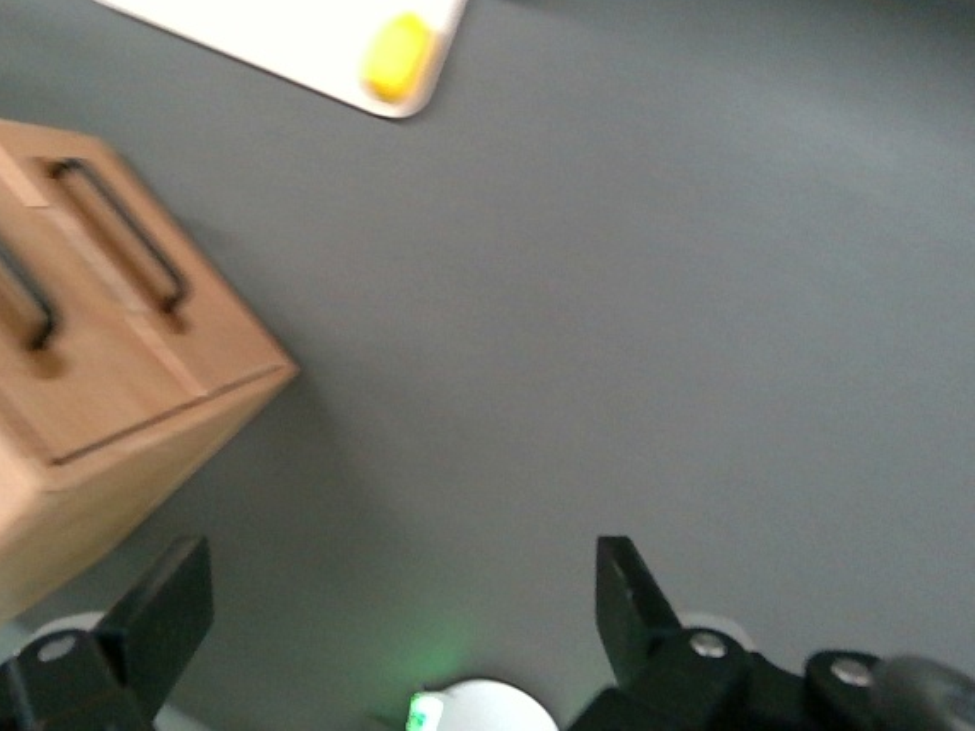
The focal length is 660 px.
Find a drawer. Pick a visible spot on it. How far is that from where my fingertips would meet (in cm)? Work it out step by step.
Where the fingertips would meet: pixel (396, 548), depth ≈ 15.5 cm
Drawer: pixel (159, 278), depth ≈ 60.1 cm
Ahead = object depth - fingertip depth = 60.1 - 15.5 = 44.6 cm
Right of the fingertips ≈ -24.5 cm
Down from the fingertips ≈ -9.4 cm
Distance = sqrt(ahead^2 + right^2 + down^2) = sqrt(44.6^2 + (-24.5)^2 + (-9.4)^2) = 51.7 cm
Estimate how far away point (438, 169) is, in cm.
63.4
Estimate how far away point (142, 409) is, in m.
0.489
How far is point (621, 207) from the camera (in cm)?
60.3
